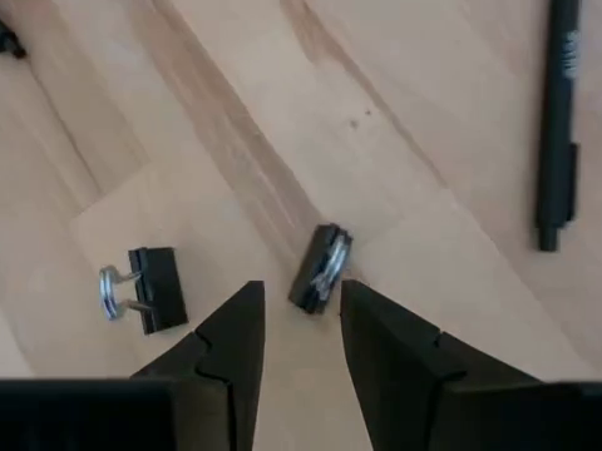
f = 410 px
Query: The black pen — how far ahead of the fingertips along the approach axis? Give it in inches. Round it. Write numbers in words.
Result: Two inches.
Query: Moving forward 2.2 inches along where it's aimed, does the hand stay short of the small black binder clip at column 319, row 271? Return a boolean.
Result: False
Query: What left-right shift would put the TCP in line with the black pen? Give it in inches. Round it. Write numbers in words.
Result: Right four inches.
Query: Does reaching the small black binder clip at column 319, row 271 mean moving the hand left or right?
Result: Right.
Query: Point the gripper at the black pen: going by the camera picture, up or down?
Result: Up.
